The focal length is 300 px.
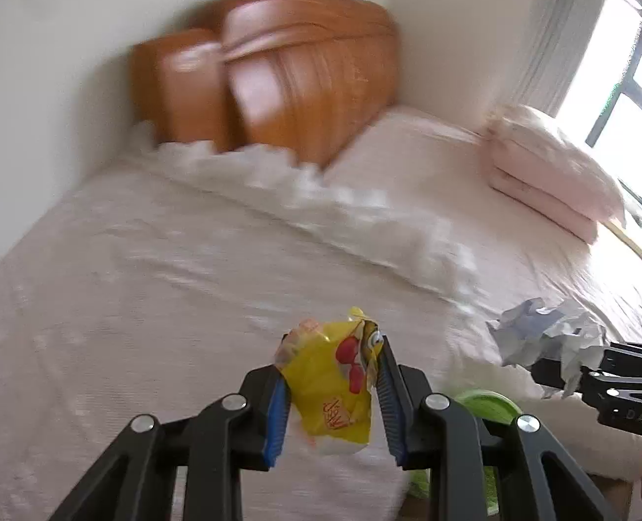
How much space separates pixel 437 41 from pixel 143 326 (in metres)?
1.772

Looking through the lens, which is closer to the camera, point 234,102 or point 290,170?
point 290,170

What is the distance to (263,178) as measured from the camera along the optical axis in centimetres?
36.0

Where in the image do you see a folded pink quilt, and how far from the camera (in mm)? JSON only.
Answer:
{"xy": [546, 175], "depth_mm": 924}

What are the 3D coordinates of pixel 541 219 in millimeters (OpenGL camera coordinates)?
(927, 187, -1038)

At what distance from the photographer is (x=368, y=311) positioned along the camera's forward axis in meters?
0.277

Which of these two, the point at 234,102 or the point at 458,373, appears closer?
the point at 234,102

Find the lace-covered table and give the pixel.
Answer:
(117, 298)

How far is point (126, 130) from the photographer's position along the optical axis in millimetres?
430

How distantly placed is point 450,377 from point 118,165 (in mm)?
777

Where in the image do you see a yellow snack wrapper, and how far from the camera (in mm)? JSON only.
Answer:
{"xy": [333, 388], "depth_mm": 92}

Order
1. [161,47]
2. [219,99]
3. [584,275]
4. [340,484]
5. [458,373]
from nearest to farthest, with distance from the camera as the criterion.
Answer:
[340,484] < [161,47] < [219,99] < [458,373] < [584,275]

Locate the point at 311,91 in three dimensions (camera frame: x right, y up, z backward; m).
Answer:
(-0.028, 0.438, -0.705)

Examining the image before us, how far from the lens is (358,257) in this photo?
1.030ft

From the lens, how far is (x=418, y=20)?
1.190 meters

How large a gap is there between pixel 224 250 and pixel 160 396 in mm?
160

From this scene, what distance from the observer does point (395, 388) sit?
81 millimetres

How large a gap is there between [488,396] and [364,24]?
1.256 m

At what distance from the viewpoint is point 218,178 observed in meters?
0.371

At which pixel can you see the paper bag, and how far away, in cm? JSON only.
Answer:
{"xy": [542, 333], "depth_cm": 13.8}

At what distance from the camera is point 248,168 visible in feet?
1.208
